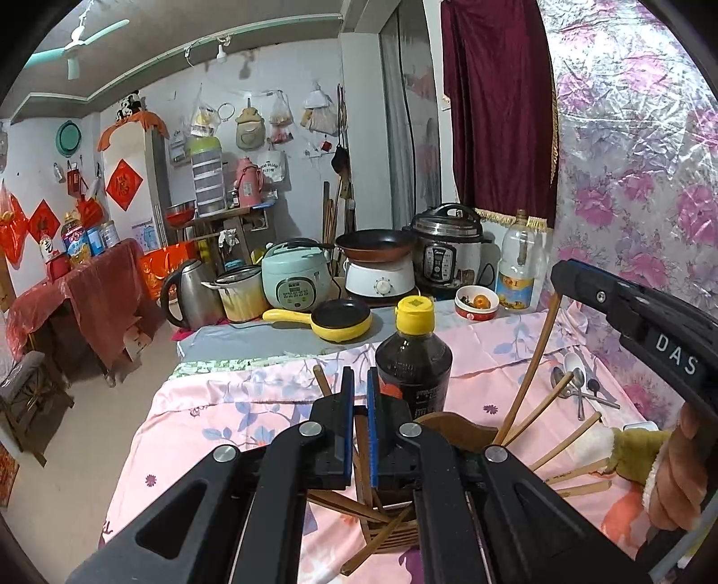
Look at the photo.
does the camera sit more than 2000 millimetres from the point at (488, 266)
Return a boolean.
False
Give the pixel coordinates of the pink-clothed bench.
(215, 418)
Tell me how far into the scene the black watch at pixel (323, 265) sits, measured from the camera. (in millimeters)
Not found
What distance is there between the point at (409, 341) and the point at (548, 225)? (in millimeters)
Around 574 millimetres
Locate the wooden utensil holder with one point.
(402, 539)
Locate a dark sauce bottle and estimate the distance from the camera (millimeters).
(414, 360), 241 millimetres
